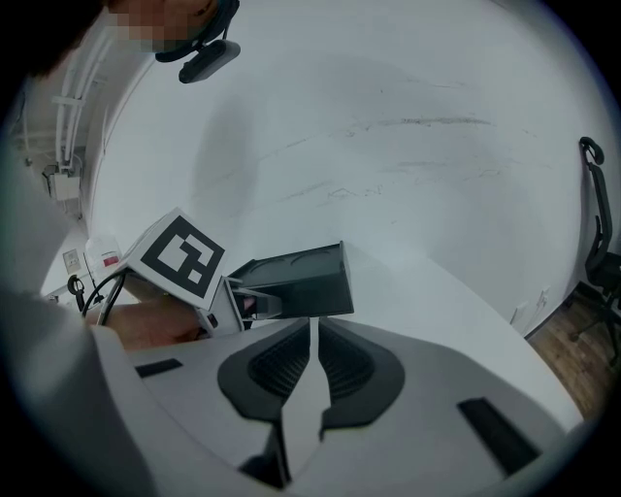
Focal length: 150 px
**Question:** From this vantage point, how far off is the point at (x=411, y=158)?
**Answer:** About 23cm.

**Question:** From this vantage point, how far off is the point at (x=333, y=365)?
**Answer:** About 8cm.

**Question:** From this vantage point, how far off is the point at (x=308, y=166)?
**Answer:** About 28cm.

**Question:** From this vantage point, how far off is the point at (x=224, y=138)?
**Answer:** About 28cm.

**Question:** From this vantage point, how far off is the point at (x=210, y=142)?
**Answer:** About 29cm.

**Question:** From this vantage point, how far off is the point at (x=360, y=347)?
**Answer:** About 6cm.

